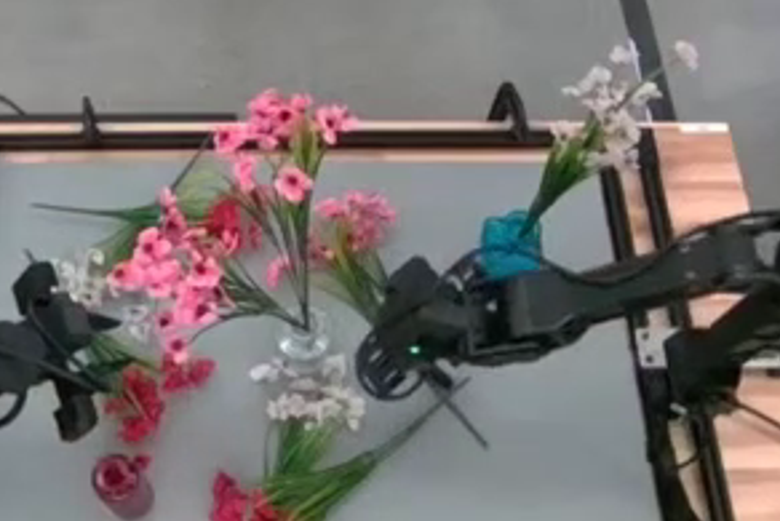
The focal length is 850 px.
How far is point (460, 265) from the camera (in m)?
0.956
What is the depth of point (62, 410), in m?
0.848
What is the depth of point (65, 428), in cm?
84.6
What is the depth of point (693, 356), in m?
0.895
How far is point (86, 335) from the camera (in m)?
0.824
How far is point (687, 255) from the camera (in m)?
0.701
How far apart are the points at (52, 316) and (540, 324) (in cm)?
45.7
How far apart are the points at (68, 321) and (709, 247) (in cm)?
56.8
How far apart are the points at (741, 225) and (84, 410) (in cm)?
61.0
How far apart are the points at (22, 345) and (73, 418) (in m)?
0.115
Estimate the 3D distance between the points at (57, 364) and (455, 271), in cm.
44.0
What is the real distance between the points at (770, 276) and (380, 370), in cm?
38.5
